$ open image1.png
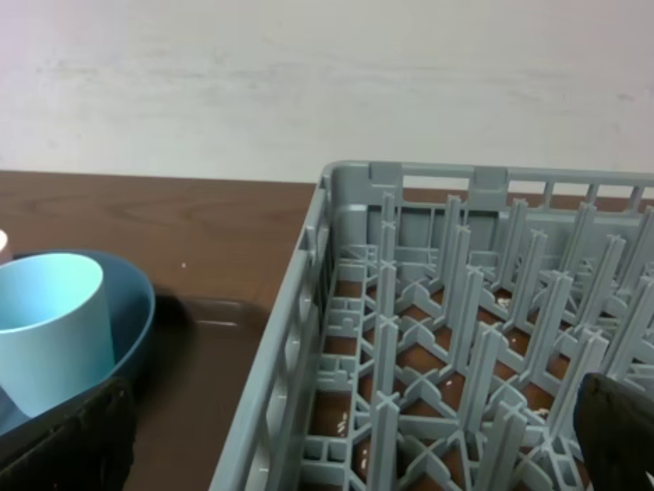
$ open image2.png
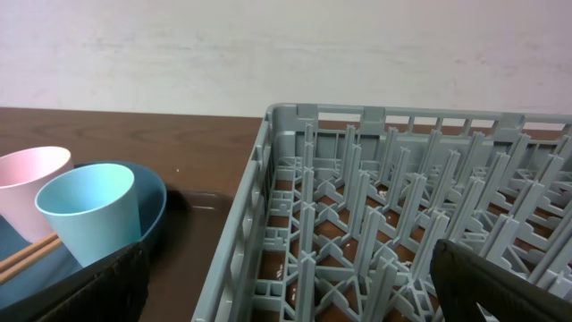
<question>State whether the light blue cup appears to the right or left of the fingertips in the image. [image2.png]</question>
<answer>left</answer>
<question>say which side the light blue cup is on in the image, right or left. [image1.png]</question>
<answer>left</answer>
